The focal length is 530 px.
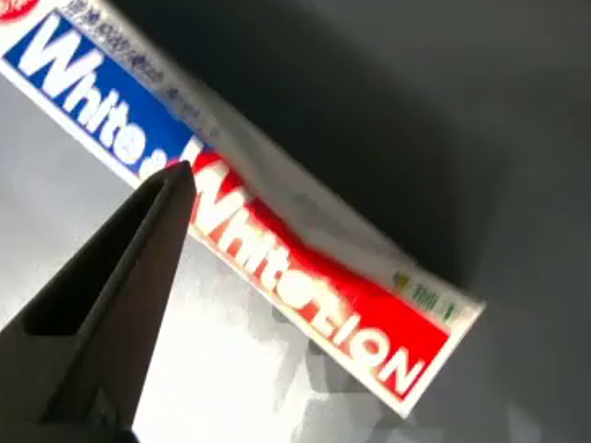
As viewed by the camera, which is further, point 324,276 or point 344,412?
point 344,412

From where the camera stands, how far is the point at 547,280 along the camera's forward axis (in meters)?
0.192

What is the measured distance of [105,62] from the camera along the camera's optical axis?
0.169m

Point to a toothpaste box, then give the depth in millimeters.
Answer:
(83, 61), 170 millimeters

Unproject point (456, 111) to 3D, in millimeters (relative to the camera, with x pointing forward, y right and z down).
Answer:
(206, 64, -43)

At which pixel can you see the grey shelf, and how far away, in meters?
[539,100], 0.204 meters

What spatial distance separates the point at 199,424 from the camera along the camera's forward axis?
0.194 m

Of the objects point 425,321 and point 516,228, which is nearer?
point 425,321

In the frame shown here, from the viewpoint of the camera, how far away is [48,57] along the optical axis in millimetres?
172

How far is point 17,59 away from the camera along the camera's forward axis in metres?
0.173

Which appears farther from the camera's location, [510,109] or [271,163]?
[510,109]

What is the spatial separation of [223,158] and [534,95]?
128 mm

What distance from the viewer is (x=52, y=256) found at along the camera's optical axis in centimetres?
20.6

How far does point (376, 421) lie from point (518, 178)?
0.338 feet

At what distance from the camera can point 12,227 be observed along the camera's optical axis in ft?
0.687

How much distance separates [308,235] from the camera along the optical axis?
0.156 meters

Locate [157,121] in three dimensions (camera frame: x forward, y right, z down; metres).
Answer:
(0.164, -0.040, -0.030)

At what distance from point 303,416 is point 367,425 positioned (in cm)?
2.2

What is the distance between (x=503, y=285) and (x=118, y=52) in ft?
0.497
